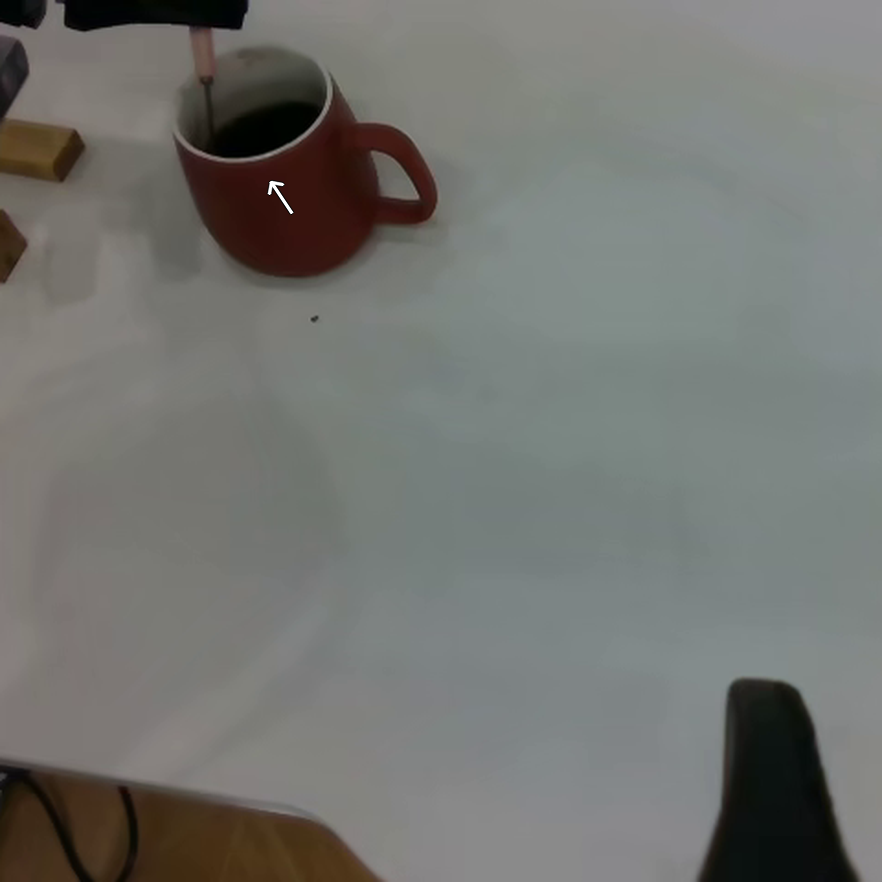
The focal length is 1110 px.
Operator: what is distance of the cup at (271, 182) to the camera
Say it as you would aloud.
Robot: Fifty-four centimetres.
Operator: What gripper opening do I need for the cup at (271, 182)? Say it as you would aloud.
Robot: Nine centimetres.
